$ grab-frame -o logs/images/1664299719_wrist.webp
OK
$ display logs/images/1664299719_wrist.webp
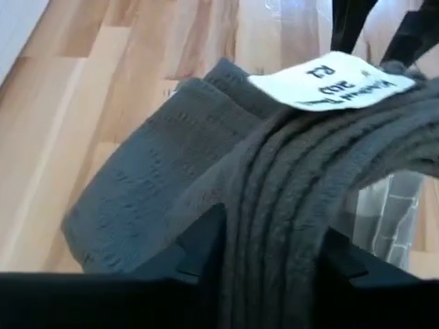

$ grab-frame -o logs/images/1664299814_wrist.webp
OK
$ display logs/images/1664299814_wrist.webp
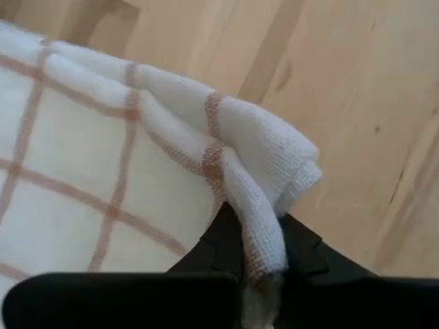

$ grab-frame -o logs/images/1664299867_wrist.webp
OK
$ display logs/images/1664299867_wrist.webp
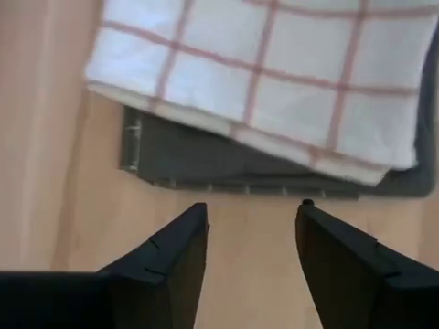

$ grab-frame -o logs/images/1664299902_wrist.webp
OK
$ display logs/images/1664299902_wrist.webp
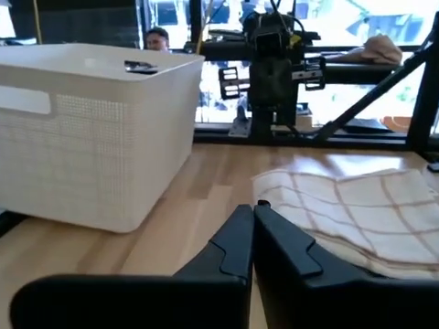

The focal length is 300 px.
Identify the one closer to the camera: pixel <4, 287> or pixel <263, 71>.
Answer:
Pixel <4, 287>
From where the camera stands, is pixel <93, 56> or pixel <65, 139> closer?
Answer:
Pixel <65, 139>
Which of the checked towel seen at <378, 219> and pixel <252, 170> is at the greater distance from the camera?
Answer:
Pixel <252, 170>
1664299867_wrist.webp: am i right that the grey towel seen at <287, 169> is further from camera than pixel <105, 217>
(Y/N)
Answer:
N
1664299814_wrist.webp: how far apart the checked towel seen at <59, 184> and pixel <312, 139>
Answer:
153 millimeters
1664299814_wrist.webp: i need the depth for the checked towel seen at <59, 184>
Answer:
177 millimeters
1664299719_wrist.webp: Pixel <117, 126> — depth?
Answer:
302 millimeters
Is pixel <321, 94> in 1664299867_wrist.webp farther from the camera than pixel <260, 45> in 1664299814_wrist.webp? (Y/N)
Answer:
Y
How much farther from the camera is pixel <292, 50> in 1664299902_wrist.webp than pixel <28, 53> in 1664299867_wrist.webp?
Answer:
279 millimeters
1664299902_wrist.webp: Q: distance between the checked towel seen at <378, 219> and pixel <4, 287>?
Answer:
457 millimeters
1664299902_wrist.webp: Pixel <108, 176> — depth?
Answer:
382 millimeters
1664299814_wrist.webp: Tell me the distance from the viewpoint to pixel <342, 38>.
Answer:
170 millimeters
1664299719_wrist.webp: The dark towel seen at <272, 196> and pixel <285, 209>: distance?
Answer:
6 millimeters
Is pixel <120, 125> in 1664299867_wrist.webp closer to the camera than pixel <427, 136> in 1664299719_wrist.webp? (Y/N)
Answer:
N
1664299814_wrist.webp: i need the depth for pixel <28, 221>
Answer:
178 millimeters
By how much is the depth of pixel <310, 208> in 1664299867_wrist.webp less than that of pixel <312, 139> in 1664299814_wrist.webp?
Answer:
71 millimeters
